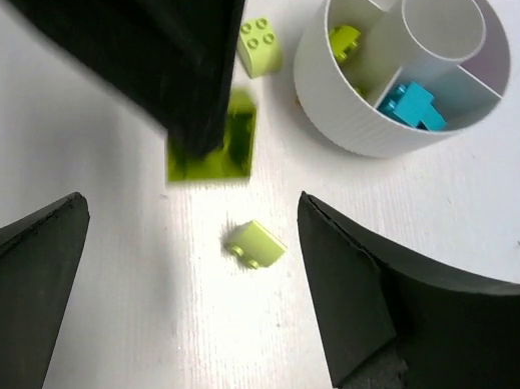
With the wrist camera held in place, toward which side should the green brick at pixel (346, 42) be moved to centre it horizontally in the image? left
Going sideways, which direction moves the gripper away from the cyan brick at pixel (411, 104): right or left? left
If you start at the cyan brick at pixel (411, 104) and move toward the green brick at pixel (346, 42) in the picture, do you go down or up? up
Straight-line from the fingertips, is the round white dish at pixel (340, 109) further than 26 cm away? no
